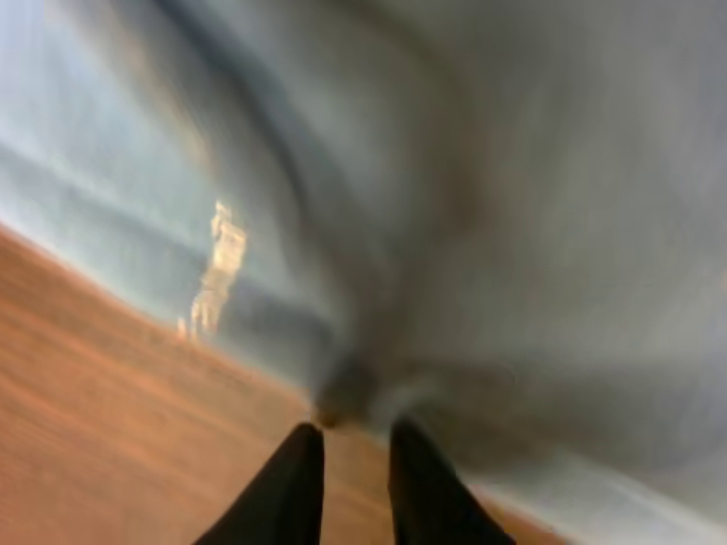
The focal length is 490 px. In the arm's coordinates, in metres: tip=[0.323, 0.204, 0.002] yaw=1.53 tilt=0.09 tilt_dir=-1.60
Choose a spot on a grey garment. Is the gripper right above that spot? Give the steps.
Grey garment: at (612, 320)
Where the gripper would land: (357, 425)
Offset right in the image ~ 0.045 m
Offset up in the image ~ 0.028 m
Image right, in the arm's axes = (cos(yaw), sin(yaw)) = (cos(1.53), sin(1.53)) = (0.041, 0.999)
Image up, in the arm's axes = (-sin(yaw), cos(yaw)) = (-0.999, 0.041)
Move = offset right * image right + offset up * image up = 0.045 * (0.041, 0.999) + 0.028 * (-0.999, 0.041) = (-0.026, 0.046) m
New position = tip + move = (0.323, 0.204) + (-0.026, 0.046) = (0.297, 0.250) m
Distance to move = sqrt((-0.026)**2 + 0.046**2) = 0.053 m
Lined up (within 0.02 m)? 0.053 >= 0.02, so no
